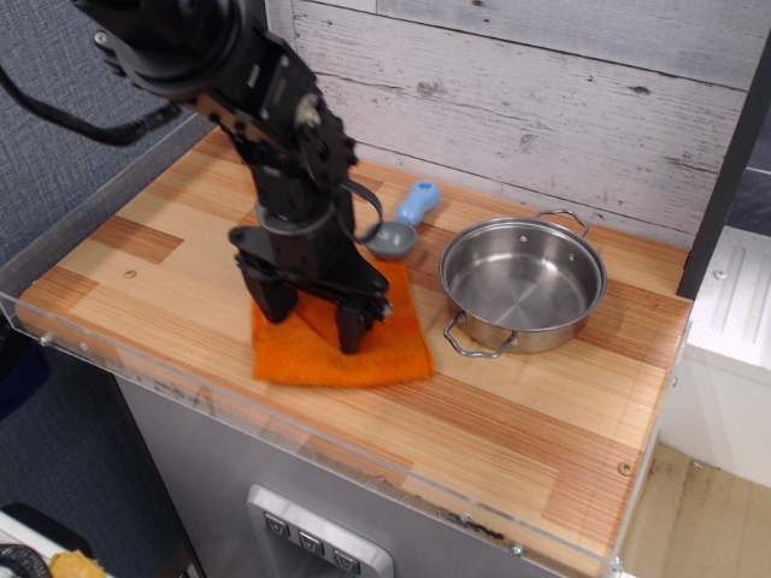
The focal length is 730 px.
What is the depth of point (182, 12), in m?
0.22
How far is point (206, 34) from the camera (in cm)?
23.0
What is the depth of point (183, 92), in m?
0.27
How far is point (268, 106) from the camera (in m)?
0.28
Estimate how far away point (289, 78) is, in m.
0.29
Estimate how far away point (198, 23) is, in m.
0.23
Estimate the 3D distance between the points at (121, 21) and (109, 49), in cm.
4.4
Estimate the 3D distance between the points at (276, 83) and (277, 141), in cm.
2.7
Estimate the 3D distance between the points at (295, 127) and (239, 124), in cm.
2.8
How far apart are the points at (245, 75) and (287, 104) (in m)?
0.03
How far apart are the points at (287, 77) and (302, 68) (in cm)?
1.2
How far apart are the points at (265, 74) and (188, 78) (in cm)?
4.9
